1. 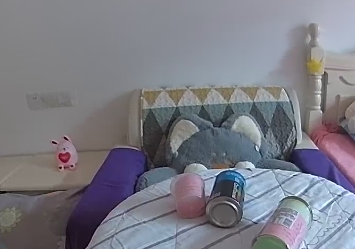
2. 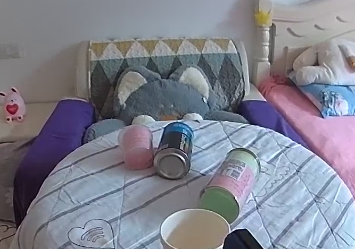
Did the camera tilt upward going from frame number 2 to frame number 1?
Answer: yes
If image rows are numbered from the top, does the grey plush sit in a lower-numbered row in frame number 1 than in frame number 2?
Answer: no
